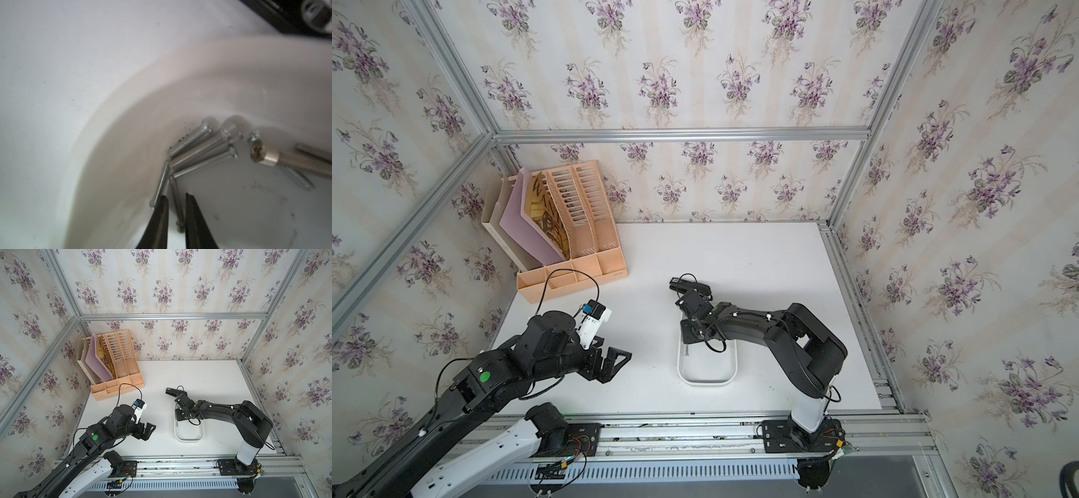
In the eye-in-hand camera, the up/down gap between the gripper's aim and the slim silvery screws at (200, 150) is 3.6 cm up.
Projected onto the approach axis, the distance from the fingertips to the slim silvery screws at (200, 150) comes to 0.8 cm.
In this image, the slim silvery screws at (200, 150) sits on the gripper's right.
